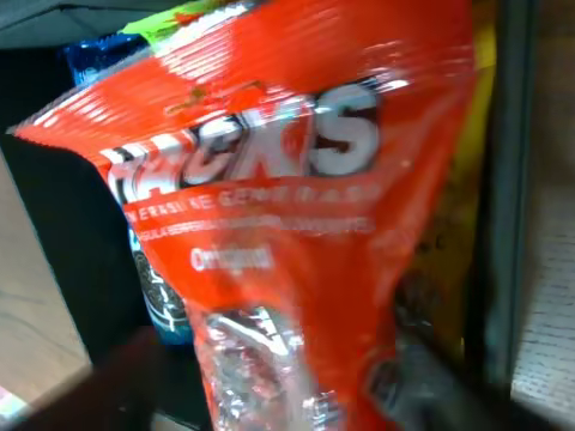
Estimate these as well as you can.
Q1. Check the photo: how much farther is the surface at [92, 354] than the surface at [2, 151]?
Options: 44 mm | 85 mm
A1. 44 mm

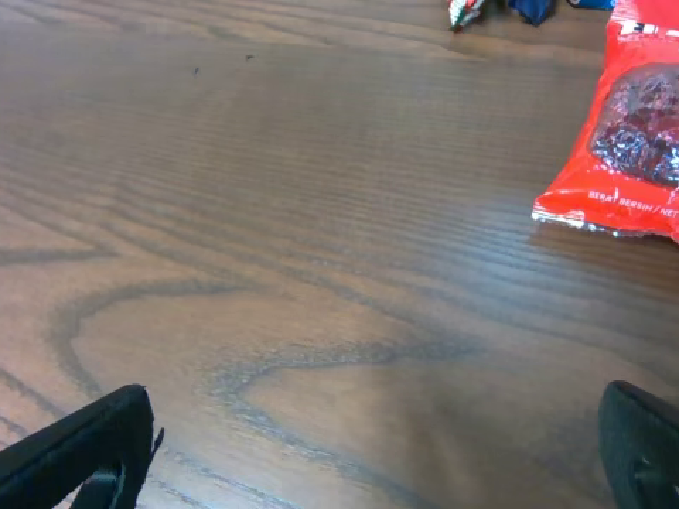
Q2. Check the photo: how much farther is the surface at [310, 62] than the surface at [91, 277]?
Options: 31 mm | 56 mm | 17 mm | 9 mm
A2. 56 mm

